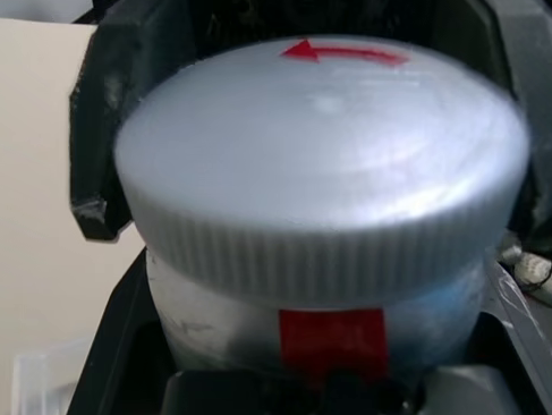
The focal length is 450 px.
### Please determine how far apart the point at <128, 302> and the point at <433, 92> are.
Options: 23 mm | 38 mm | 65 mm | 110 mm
65 mm

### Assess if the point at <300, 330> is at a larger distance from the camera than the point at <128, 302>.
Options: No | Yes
No

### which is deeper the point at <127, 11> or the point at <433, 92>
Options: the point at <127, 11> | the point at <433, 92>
the point at <127, 11>

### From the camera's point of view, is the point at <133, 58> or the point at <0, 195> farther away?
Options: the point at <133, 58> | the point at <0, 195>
the point at <0, 195>

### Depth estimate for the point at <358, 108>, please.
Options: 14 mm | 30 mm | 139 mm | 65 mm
65 mm

